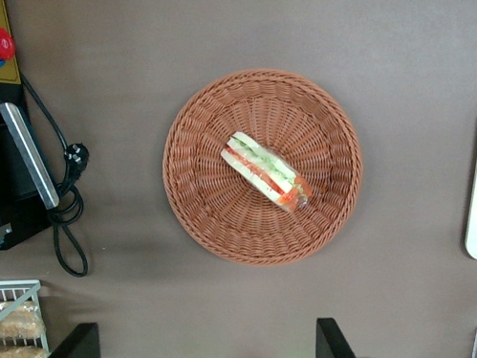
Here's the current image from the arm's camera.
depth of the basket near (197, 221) 57.9 centimetres.
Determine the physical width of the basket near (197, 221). 29.4 centimetres.
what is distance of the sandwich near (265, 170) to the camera 49.8 centimetres.
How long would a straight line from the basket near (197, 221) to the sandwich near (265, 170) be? 15.1 centimetres.
